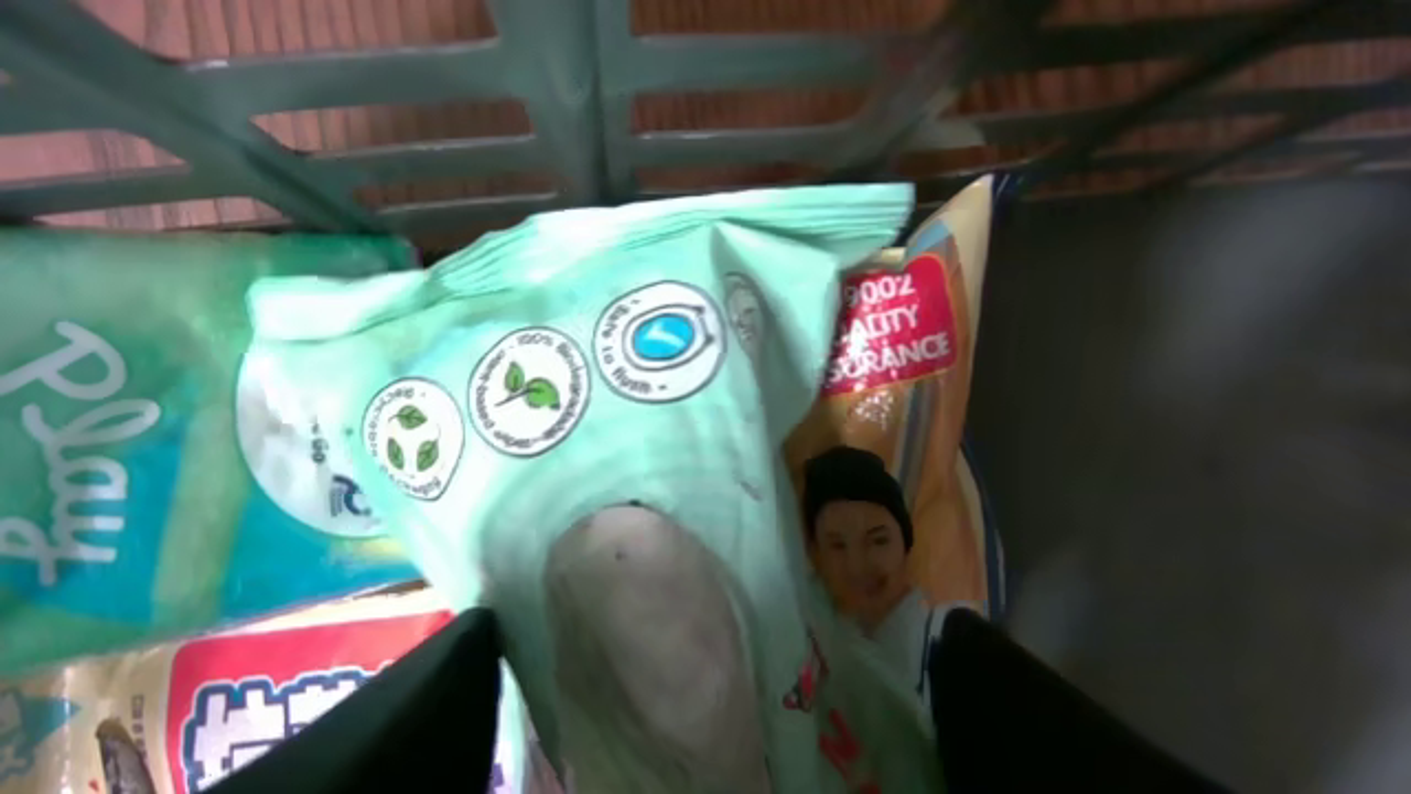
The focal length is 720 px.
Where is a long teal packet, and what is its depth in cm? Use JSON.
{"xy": [155, 550], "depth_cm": 8.8}
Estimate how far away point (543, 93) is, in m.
0.066
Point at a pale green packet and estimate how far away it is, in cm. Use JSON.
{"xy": [569, 376], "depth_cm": 8.1}
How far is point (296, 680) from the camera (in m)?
0.110
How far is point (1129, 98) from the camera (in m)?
0.086
